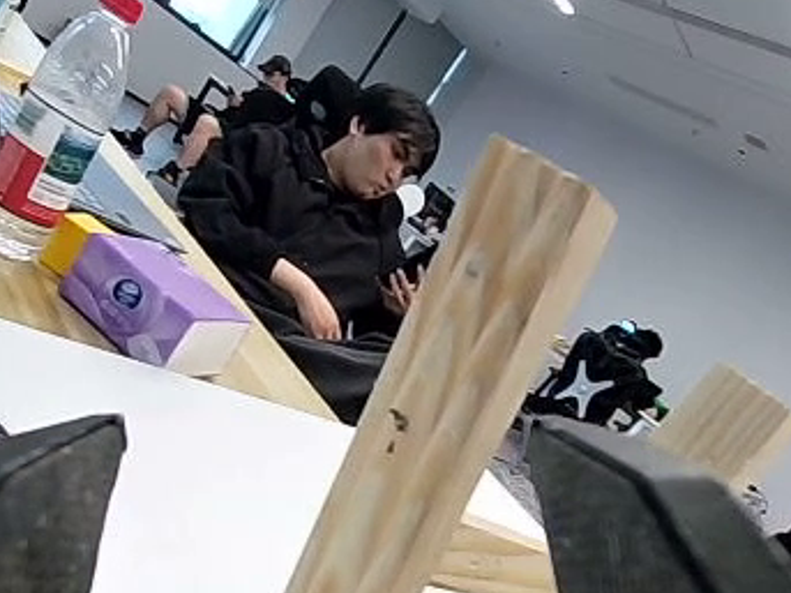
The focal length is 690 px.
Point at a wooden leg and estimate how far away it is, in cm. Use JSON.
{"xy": [529, 234], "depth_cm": 15.7}
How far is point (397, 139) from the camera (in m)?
1.432
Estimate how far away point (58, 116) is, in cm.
54.5
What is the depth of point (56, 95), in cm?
54.5
